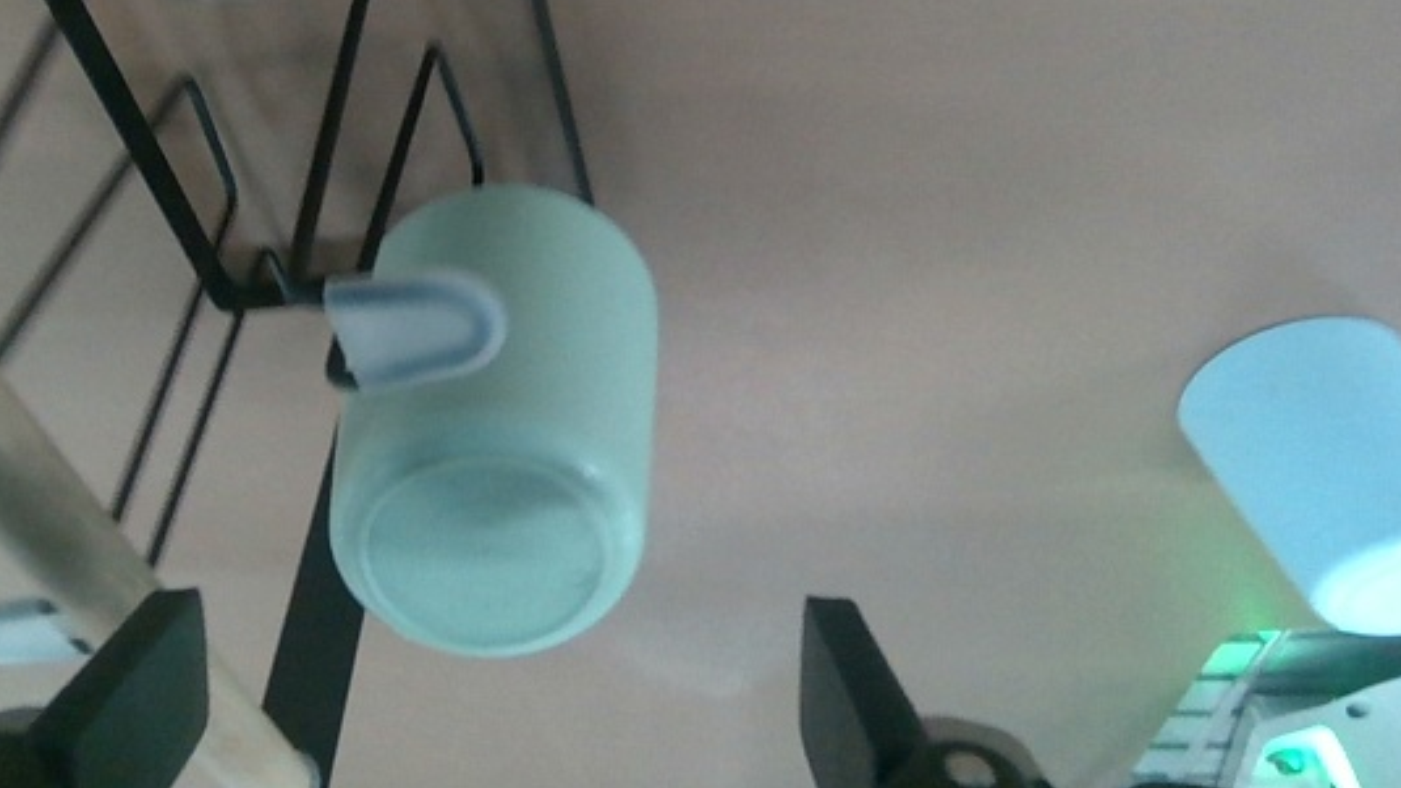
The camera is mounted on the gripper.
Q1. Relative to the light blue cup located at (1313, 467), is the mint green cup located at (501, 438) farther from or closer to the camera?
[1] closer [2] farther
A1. 1

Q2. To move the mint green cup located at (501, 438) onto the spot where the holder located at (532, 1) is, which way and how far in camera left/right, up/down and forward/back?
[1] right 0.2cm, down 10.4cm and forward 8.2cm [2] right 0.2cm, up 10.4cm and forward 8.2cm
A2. 2

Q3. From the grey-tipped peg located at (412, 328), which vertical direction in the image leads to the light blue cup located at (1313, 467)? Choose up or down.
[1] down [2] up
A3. 1

